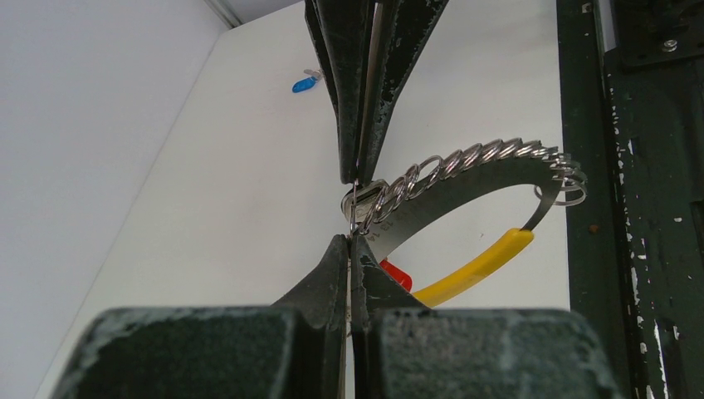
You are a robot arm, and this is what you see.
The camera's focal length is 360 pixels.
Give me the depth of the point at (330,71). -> ~144 mm.
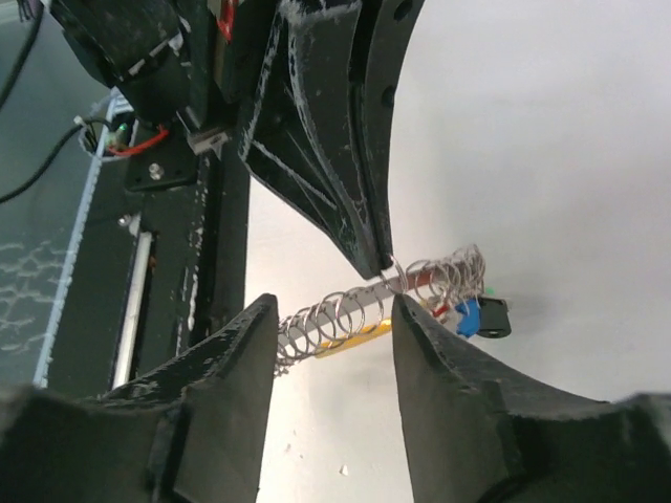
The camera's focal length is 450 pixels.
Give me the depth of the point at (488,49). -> ~425 mm.
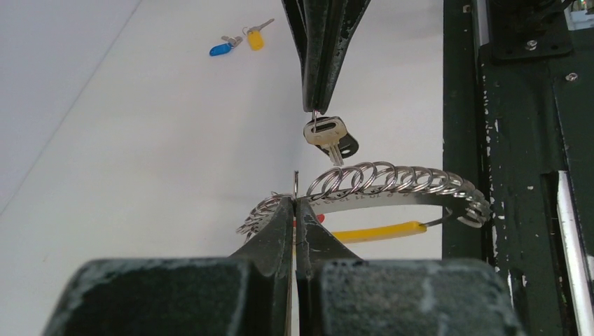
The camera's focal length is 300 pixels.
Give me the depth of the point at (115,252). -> ~396 mm.
